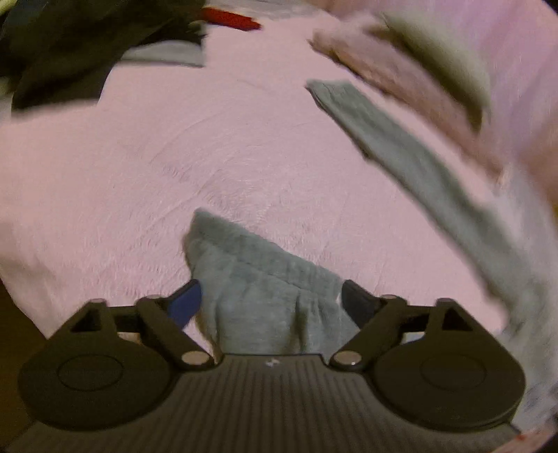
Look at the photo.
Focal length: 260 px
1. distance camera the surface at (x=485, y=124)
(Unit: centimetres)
About 56.3 cm.
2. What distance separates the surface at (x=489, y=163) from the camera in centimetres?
Its depth is about 60.5 cm.
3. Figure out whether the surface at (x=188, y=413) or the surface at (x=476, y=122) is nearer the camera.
The surface at (x=188, y=413).
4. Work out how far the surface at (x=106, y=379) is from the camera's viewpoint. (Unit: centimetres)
Somewhere near 4.6 cm.
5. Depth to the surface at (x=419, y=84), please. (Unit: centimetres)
Roughly 59.4 cm.
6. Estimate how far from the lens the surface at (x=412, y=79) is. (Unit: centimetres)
59.3 cm.
